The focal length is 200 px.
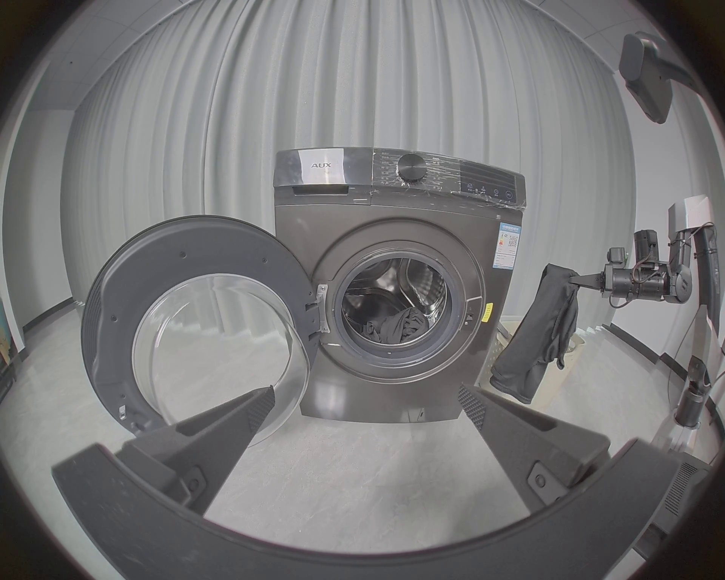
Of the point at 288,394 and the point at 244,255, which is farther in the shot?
the point at 288,394

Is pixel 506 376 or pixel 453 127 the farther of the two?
pixel 453 127

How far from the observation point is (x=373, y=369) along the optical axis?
21.55 inches

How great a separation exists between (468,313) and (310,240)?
0.437m

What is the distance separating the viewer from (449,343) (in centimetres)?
51.1

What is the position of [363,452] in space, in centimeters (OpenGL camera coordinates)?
(0.3, -54.6, -53.8)

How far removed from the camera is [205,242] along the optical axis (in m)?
0.228

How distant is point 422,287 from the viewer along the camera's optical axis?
74.6cm

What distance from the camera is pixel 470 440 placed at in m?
0.551

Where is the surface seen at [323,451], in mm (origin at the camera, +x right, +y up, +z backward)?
(-129, -543, -532)

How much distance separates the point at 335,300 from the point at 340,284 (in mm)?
46

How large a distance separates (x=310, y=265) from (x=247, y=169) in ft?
2.685

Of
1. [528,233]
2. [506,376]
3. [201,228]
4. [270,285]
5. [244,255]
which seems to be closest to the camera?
[201,228]

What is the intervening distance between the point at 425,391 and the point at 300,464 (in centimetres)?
47.2

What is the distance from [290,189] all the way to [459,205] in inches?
14.55

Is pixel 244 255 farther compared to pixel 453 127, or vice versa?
pixel 453 127

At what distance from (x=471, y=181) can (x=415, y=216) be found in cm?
15.2

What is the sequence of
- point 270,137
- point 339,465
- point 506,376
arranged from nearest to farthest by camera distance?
point 506,376 < point 339,465 < point 270,137

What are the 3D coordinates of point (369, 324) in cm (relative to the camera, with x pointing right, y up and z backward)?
(2.6, -13.0, -70.4)

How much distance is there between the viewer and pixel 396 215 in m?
0.398

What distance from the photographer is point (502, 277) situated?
437 mm

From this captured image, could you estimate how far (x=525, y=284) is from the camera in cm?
101.7

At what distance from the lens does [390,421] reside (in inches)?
24.86
